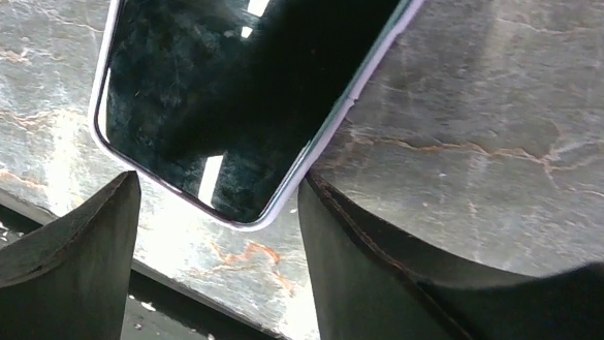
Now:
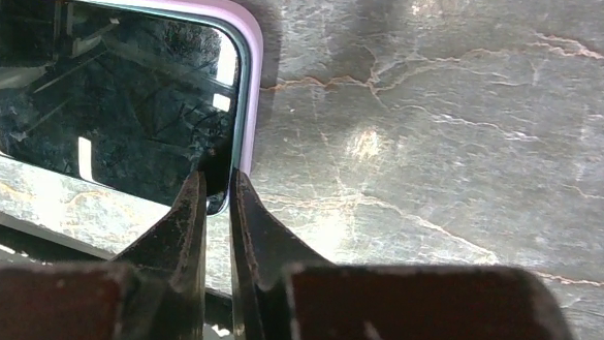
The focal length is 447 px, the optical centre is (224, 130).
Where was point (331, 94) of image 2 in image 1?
[495, 165]
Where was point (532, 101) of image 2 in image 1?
out of view
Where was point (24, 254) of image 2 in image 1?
hidden
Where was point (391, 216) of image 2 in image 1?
hidden
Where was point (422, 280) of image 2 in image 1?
on the gripper
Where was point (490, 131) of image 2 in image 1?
out of view
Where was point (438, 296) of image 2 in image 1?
on the gripper
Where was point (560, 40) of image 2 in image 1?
out of view
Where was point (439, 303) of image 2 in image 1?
on the gripper
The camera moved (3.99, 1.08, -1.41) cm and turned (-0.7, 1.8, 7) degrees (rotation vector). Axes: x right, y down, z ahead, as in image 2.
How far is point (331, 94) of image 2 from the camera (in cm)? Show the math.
Same point in image 1: (495, 165)
Lens distortion: small
Corrected for the turn = (495, 165) rotated by (0.7, -1.8, -7) degrees = (478, 127)
Disparity in x = 478 - 331 = 147 px
Pixels from centre = 478 - 224 = 254 px
Depth = (focal length · move right - pixels from centre · move ahead) / disparity = (447 · 3.99 - 254 · (-1.41)) / 147 = (1783.53 - (-358.14)) / 147 = 2141.67 / 147 = 14.6 cm
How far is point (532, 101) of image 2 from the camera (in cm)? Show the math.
Same point in image 1: out of view, so can't triangulate
Estimated depth ≈ 12.9 cm
